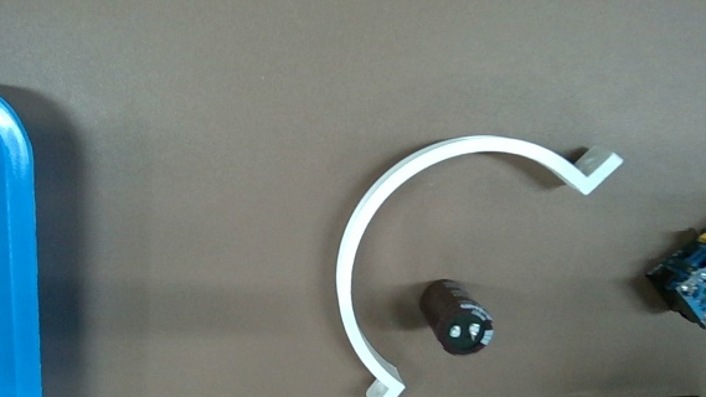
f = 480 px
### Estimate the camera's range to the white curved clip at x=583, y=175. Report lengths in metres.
Roughly 0.254 metres.

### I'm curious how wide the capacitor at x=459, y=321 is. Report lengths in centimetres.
I'd put it at 2.7 centimetres.

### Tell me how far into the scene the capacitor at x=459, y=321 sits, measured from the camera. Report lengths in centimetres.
Approximately 25.3 centimetres.

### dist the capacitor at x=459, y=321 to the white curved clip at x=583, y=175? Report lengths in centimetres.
Approximately 10.3 centimetres.

